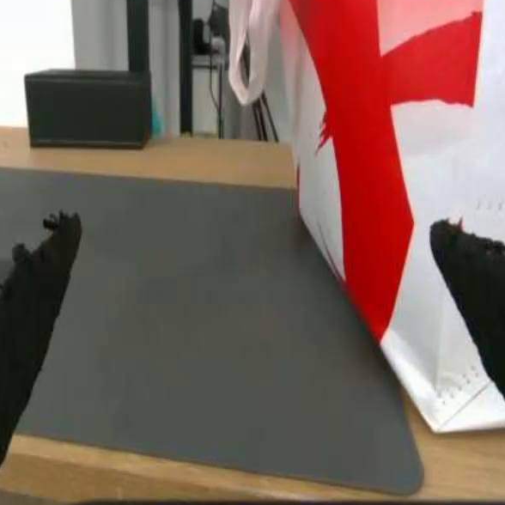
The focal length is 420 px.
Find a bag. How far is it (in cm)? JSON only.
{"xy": [457, 51], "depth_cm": 19.3}
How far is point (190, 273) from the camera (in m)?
0.361
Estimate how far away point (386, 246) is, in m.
0.232
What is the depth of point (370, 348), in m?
0.277
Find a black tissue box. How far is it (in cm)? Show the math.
Position in the image: (76, 106)
Endpoints: (28, 107), (151, 109)
Span in the image = sqrt((151 - 28)**2 + (109 - 107)**2) = 123 px
Real span ~ 21.3 cm
Distance from the camera = focal length * real span / span in the image = 420 * 21.3 / 123 = 72.7 cm
